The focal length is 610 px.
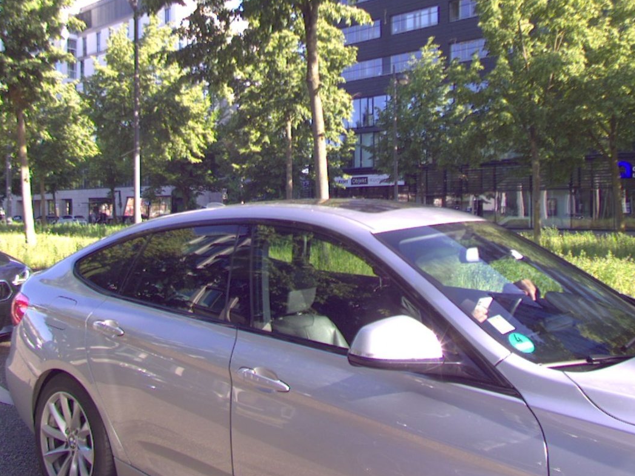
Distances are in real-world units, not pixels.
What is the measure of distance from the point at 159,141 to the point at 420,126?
13.3m

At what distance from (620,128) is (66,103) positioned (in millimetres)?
29802

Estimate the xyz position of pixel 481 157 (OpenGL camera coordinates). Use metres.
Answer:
(5.31, 2.59, -20.12)

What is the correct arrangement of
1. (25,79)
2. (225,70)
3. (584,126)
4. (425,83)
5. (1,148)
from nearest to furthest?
(225,70) < (25,79) < (584,126) < (425,83) < (1,148)

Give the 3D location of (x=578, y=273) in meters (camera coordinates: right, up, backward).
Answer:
(1.22, -0.16, -2.97)

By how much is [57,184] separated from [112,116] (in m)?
32.4

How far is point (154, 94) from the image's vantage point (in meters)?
30.5

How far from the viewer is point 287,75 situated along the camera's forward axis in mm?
23231

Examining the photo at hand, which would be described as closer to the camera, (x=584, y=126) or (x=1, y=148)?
(x=584, y=126)

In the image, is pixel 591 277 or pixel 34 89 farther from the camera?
pixel 34 89

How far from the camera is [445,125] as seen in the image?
34650mm

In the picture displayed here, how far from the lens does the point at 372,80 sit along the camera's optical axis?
5115cm

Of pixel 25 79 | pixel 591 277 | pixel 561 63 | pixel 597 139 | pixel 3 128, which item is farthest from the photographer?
pixel 3 128

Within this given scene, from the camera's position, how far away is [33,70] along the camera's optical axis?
14.7 metres

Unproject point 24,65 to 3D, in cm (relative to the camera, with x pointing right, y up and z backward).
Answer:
(-739, 422, -1452)

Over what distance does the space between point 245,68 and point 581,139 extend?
21228 millimetres

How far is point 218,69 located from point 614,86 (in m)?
12.2

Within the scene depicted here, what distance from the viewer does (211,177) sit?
4605cm

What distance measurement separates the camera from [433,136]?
32741mm

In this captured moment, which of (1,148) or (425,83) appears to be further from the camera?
(1,148)

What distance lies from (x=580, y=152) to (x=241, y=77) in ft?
66.3

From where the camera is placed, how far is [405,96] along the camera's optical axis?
33.3m

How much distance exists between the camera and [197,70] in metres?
11.5
